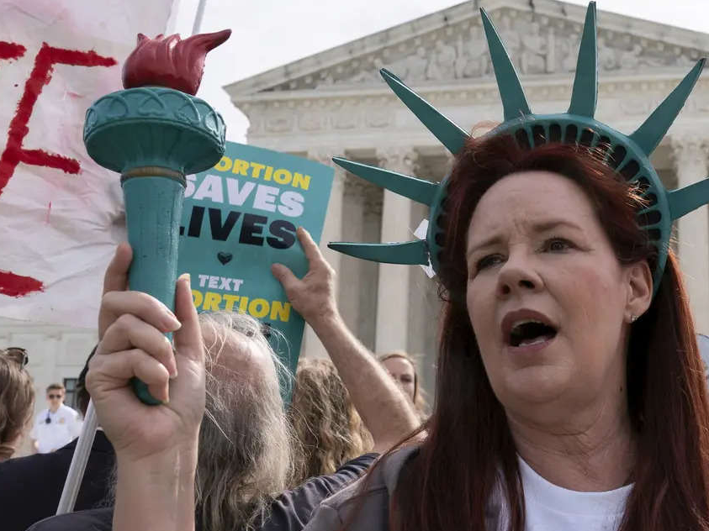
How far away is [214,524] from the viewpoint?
8.00 feet

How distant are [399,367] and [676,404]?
15.4 ft

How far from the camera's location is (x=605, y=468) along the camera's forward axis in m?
1.75

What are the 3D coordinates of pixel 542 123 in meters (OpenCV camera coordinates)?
(0.30, -0.23, 1.80)

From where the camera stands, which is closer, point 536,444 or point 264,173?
point 536,444

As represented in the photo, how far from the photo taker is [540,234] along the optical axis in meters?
1.69

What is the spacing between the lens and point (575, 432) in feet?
5.68

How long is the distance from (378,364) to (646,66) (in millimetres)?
33746

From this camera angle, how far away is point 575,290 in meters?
1.66

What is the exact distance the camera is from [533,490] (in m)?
1.68

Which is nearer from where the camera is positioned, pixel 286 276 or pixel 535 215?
pixel 535 215

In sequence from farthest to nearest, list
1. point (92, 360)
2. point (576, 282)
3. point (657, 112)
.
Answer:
point (657, 112), point (576, 282), point (92, 360)

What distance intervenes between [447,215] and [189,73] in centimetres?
53

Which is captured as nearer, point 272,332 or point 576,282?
point 576,282

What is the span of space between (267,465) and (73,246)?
129 cm

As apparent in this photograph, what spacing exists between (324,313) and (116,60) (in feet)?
3.94

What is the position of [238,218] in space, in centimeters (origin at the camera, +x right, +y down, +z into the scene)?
(-37, -15, 380)

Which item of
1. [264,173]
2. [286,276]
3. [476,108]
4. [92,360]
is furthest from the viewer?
[476,108]

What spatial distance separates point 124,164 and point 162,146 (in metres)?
0.06

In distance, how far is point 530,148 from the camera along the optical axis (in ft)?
5.85

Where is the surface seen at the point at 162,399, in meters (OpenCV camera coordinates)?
(-0.22, 0.15, 1.36)

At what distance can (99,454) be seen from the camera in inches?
125

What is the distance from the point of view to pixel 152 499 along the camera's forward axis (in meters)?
1.36
